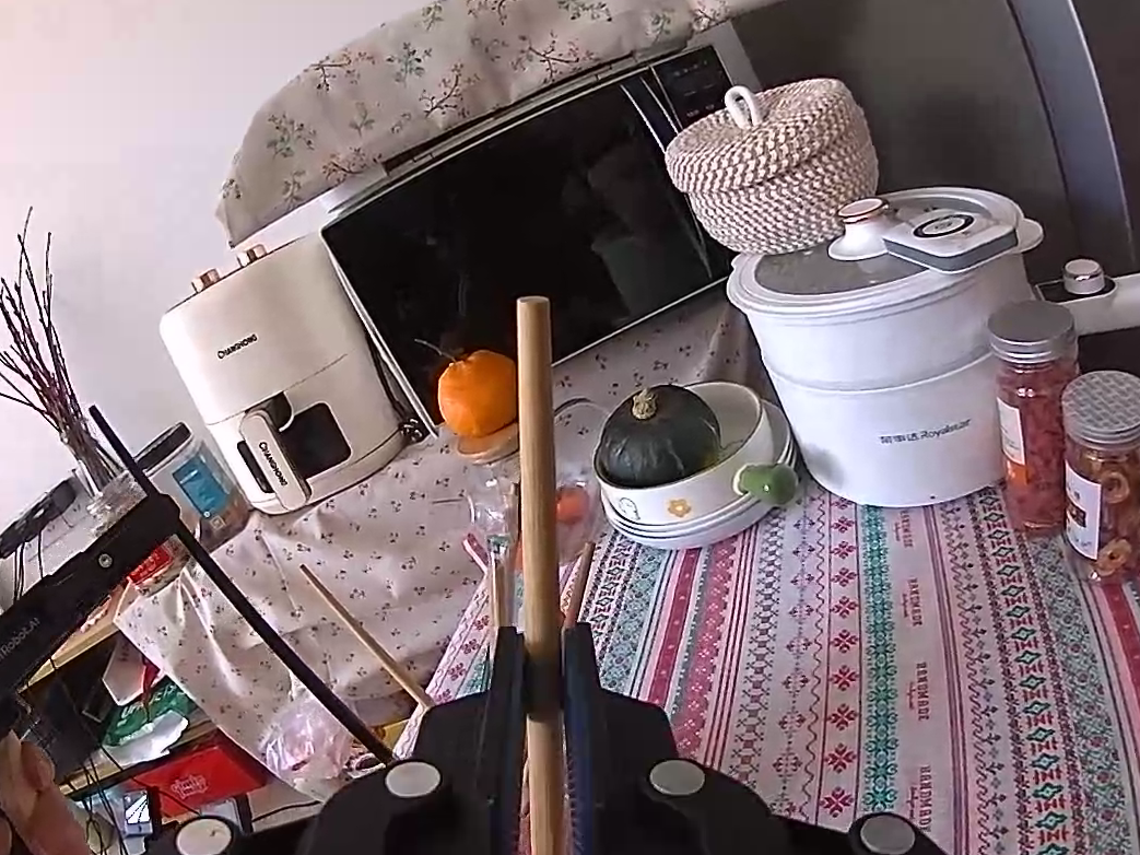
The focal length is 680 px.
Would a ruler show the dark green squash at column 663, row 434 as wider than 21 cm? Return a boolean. false
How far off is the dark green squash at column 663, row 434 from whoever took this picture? 51.9 cm
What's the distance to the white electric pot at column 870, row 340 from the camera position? 37.2 cm
